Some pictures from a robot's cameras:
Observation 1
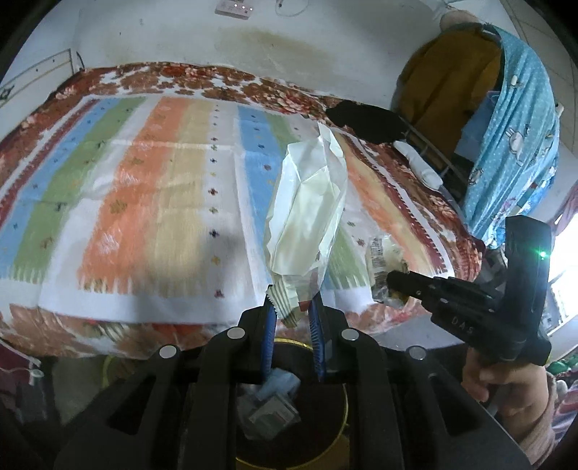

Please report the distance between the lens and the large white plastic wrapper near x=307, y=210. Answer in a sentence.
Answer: Its depth is about 0.106 metres.
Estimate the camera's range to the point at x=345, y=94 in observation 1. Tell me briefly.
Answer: 1.175 metres, roughly.
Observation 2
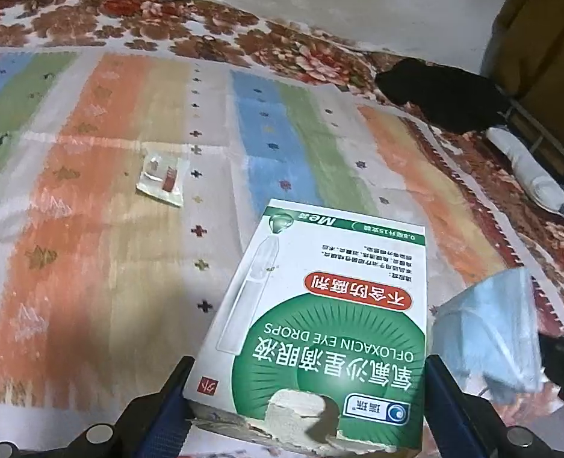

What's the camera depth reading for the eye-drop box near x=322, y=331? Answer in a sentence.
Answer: The depth is 0.112 metres.
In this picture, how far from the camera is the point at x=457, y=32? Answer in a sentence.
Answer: I'd estimate 1.216 metres.
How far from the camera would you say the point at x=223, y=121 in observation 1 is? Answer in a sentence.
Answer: The camera is 0.646 metres from the point at x=223, y=121 in observation 1.
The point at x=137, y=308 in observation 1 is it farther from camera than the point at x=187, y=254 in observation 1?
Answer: nope
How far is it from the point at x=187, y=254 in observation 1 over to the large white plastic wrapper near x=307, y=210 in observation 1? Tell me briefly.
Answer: ~0.279 metres
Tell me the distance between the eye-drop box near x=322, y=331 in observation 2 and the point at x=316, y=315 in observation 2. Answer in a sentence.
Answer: The distance is about 0.007 metres.
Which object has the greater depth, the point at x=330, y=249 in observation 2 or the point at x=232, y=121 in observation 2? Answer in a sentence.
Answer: The point at x=232, y=121 in observation 2 is farther.
